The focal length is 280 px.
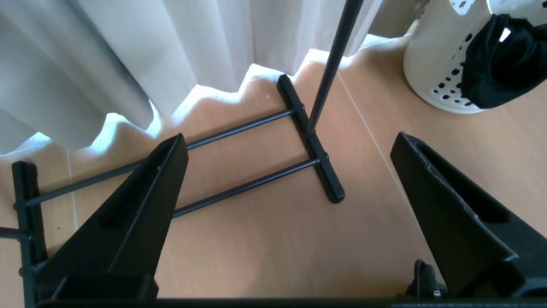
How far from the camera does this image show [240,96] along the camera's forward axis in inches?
34.36

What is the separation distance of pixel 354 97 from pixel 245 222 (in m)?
0.505

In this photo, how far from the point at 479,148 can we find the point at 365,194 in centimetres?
38.3

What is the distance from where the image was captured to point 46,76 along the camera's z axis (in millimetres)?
578

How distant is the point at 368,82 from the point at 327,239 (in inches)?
20.19

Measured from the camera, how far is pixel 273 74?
881mm

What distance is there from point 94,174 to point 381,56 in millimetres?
964

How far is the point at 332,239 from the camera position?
0.725 meters

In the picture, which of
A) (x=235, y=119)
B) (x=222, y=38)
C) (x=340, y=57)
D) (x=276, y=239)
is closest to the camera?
(x=340, y=57)

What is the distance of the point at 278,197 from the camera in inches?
30.02

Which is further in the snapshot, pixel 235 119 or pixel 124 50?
pixel 235 119

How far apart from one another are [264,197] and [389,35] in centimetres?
66.2

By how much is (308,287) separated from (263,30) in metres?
0.655

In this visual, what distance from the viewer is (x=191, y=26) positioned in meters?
0.596

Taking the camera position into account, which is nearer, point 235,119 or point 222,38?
point 222,38

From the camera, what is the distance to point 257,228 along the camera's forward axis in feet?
2.403

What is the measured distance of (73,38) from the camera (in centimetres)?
47.0

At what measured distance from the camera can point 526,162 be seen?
0.808m

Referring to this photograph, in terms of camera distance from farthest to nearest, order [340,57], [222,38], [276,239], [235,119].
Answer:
[235,119] → [276,239] → [222,38] → [340,57]

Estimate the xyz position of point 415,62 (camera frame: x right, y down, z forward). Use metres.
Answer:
(0.428, -0.273, 0.823)

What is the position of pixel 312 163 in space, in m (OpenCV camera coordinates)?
(0.114, 0.026, 0.777)

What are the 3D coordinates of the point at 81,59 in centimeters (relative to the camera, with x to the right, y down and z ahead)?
(-35.3, -17.7, 51.6)
